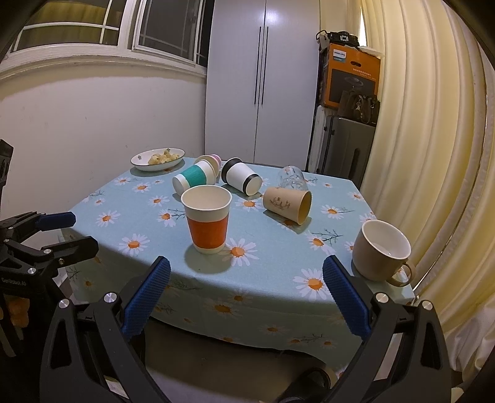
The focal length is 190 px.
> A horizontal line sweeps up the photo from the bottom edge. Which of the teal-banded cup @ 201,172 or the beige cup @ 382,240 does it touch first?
The beige cup.
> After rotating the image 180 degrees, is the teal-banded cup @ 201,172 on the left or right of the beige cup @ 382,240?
Right.
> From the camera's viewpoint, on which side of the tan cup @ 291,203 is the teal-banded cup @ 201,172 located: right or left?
Left.
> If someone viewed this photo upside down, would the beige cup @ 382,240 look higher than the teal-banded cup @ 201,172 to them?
Yes.
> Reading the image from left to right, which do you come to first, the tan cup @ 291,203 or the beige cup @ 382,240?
The tan cup.
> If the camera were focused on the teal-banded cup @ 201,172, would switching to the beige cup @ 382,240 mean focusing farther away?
No.
